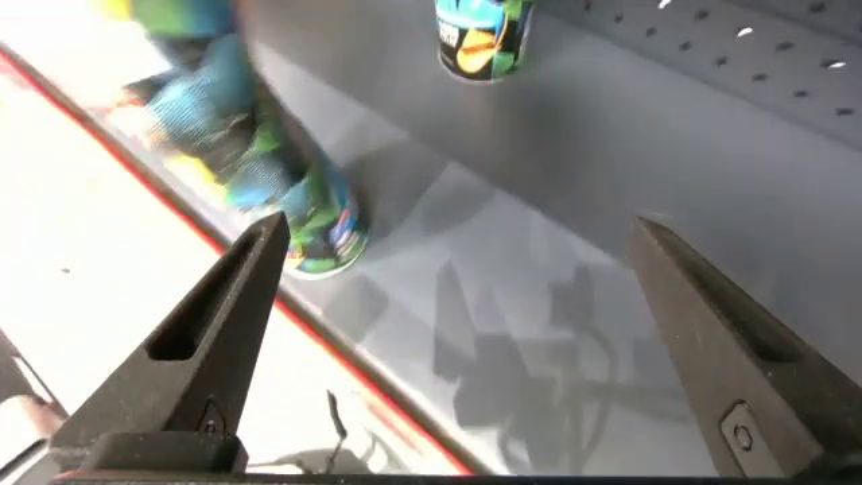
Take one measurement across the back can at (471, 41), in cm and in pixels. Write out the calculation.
Physical size ≈ 6.1 cm
Edges: (439, 41), (524, 41)
Size in pixels = 524 − 439 = 85 px
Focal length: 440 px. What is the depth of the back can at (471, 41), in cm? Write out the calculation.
Depth = focal length × physical size / size in pixels = 440 × 6.1 / 85 = 31.6 cm
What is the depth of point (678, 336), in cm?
9.8
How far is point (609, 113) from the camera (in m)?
0.32
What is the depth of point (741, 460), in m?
0.08
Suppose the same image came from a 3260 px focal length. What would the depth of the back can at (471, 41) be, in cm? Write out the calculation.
Depth = focal length × physical size / size in pixels = 3260 × 6.1 / 85 = 234.0 cm
